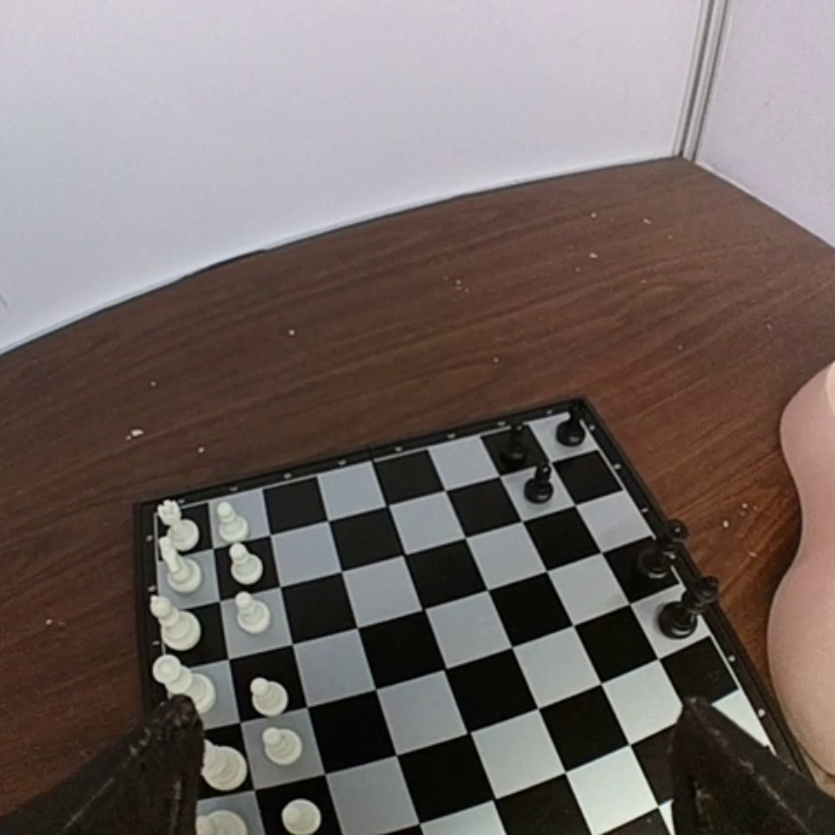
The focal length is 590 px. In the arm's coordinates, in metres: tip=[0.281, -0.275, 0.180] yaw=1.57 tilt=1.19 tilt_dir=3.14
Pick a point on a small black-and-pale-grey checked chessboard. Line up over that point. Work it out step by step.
Small black-and-pale-grey checked chessboard: at (474, 660)
Going straight down, the gripper lands at: (431, 823)
Error right in the image ~ 0.018 m
Error up in the image ~ 0.074 m
Image right, in the arm's axes = (cos(yaw), sin(yaw)) = (cos(1.57), sin(1.57)) = (0.001, 1.000)
Image up, in the arm's axes = (-sin(yaw), cos(yaw)) = (-1.000, 0.001)
Move = error right * image right + error up * image up = 0.018 * (0.001, 1.000) + 0.074 * (-1.000, 0.001) = (-0.074, 0.018) m
Target = tip + move = (0.281, -0.275) + (-0.074, 0.018) = (0.207, -0.257) m
Distance to move = sqrt((-0.074)**2 + 0.018**2) = 0.076 m
Lined up before the move (within 0.02 m)? 0.076 >= 0.02, so no
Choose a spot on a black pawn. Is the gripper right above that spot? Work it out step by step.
Black pawn: at (679, 616)
Going straight down, the gripper lands at: (431, 823)
Error right in the image ~ 0.116 m
Error up in the image ~ 0.088 m
Image right, in the arm's axes = (cos(yaw), sin(yaw)) = (cos(1.57), sin(1.57)) = (0.001, 1.000)
Image up, in the arm's axes = (-sin(yaw), cos(yaw)) = (-1.000, 0.001)
Move = error right * image right + error up * image up = 0.116 * (0.001, 1.000) + 0.088 * (-1.000, 0.001) = (-0.088, 0.116) m
Target = tip + move = (0.281, -0.275) + (-0.088, 0.116) = (0.193, -0.159) m
Distance to move = sqrt((-0.088)**2 + 0.116**2) = 0.146 m
Lined up (within 0.02 m)? 0.146 >= 0.02, so no
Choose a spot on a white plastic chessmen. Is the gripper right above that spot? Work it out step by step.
White plastic chessmen: at (167, 670)
Going straight down, the gripper lands at: (431, 823)
Error right in the image ~ -0.107 m
Error up in the image ~ 0.046 m
Image right, in the arm's axes = (cos(yaw), sin(yaw)) = (cos(1.57), sin(1.57)) = (0.001, 1.000)
Image up, in the arm's axes = (-sin(yaw), cos(yaw)) = (-1.000, 0.001)
Move = error right * image right + error up * image up = -0.107 * (0.001, 1.000) + 0.046 * (-1.000, 0.001) = (-0.046, -0.107) m
Target = tip + move = (0.281, -0.275) + (-0.046, -0.107) = (0.235, -0.382) m
Distance to move = sqrt((-0.046)**2 + (-0.107)**2) = 0.116 m
Lined up (within 0.02 m)? 0.116 >= 0.02, so no
